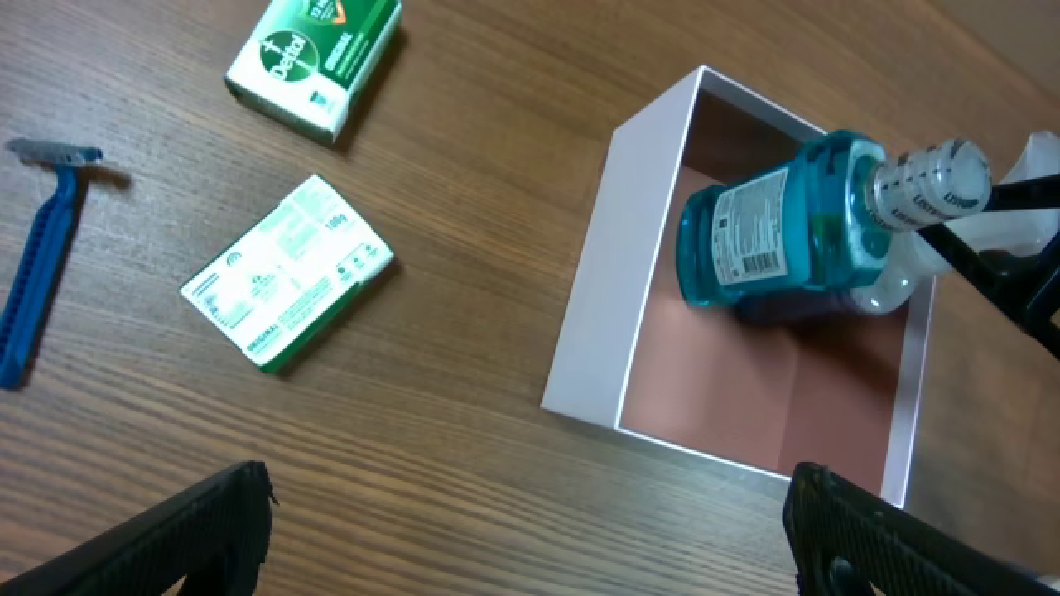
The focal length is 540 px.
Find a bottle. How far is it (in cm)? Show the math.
Pixel: (789, 230)
Edges: (679, 284), (979, 152)
Size in pixels = sqrt((979 - 679)**2 + (284 - 152)**2) = 328 px
True size ~ 17.4 cm
Distance from the camera = focal length * true size / size in pixels = 540 * 17.4 / 328 = 28.6 cm
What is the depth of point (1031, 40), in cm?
53.4
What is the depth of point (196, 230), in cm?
27.0
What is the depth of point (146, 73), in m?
0.27
